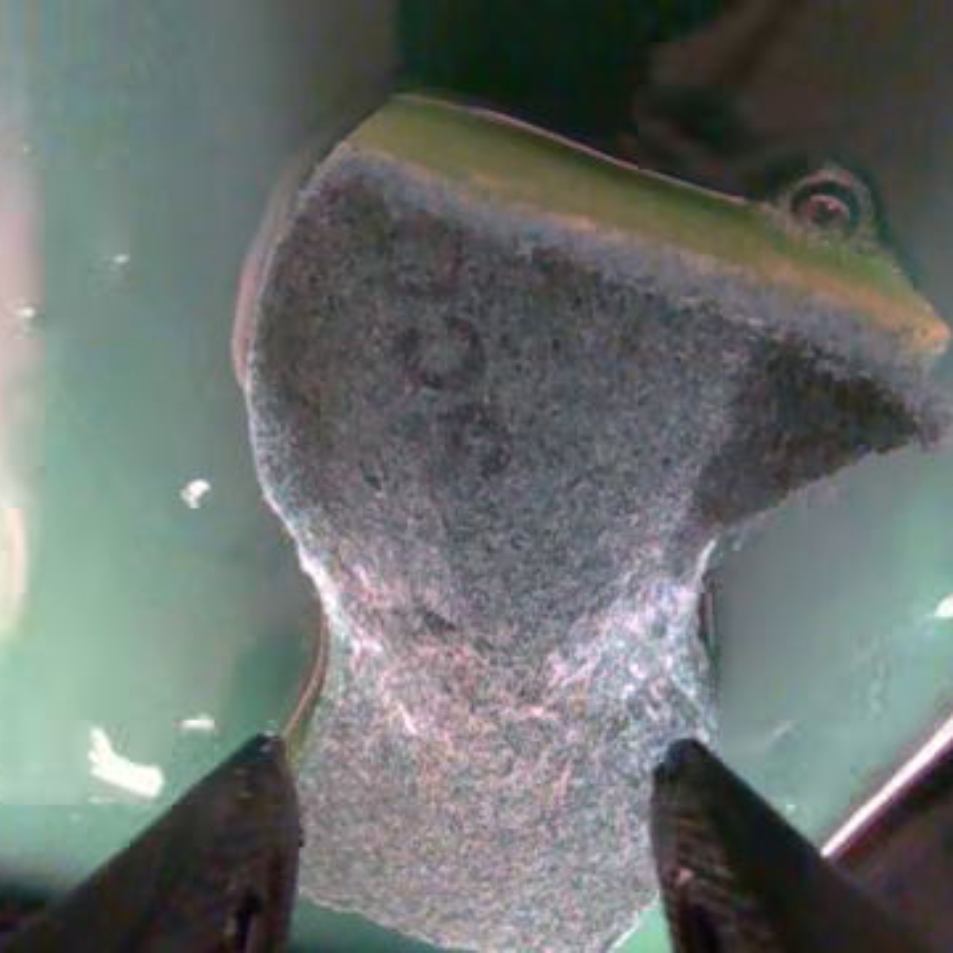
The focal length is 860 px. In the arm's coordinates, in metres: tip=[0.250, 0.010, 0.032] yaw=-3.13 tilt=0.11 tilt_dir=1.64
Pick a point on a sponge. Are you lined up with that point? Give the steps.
Sponge: pixel (578, 353)
Spot straight below the gripper: (467, 571)
Error right in the picture ≈ 0.011 m
Error up in the picture ≈ 0.047 m
Picture right, in the arm's axes = (cos(yaw), sin(yaw)) = (cos(-3.13), sin(-3.13)) = (-1.000, -0.012)
Picture up, in the arm's axes = (-sin(yaw), cos(yaw)) = (0.012, -1.000)
Move = error right × picture right + error up × picture up = 0.011 × (-1.000, -0.012) + 0.047 × (0.012, -1.000) = (-0.010, -0.047) m
Goal = tip + move = (0.250, 0.010) + (-0.010, -0.047) = (0.240, -0.037) m
Distance to move = √((-0.010)² + (-0.047)²) = 0.048 m
Lined up (within 0.02 m)? 0.048 ≥ 0.02, so no
